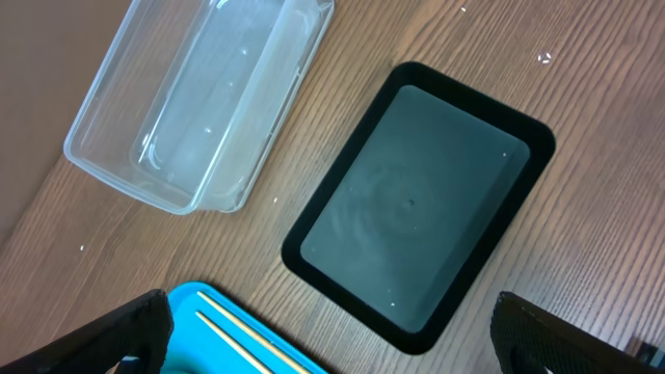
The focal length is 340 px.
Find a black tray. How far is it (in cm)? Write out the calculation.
Pixel: (396, 233)
Endpoints: (347, 309), (484, 96)
Size in pixels = sqrt((484 - 347)^2 + (309 - 96)^2) = 253 px
Real size: about 27.8 cm
Distance = focal length * real size / size in pixels = 340 * 27.8 / 253 = 37.4 cm
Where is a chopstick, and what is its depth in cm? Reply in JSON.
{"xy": [257, 338], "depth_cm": 39.7}
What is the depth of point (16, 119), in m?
0.44
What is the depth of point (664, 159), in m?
0.34
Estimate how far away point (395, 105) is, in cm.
40.6
